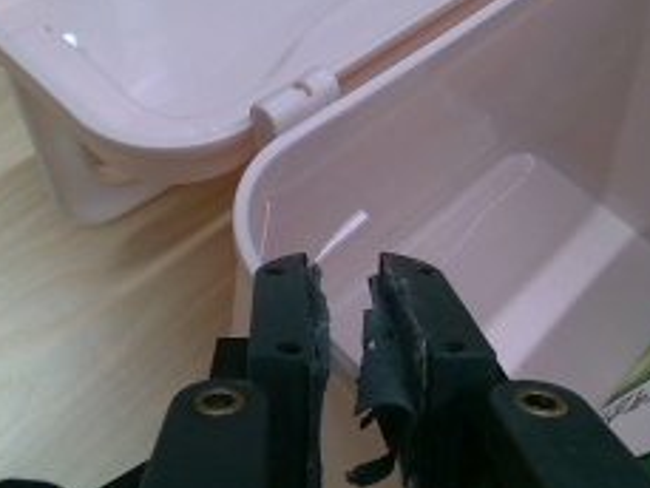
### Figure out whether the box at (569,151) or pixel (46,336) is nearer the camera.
Pixel (46,336).

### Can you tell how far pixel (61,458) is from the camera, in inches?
8.1 inches, roughly.

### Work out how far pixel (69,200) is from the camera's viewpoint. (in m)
About 0.221 meters.

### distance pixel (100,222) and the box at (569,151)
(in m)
About 0.218 meters.

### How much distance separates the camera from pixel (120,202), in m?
Looks like 0.251 meters.

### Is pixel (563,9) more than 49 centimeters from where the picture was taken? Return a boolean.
false

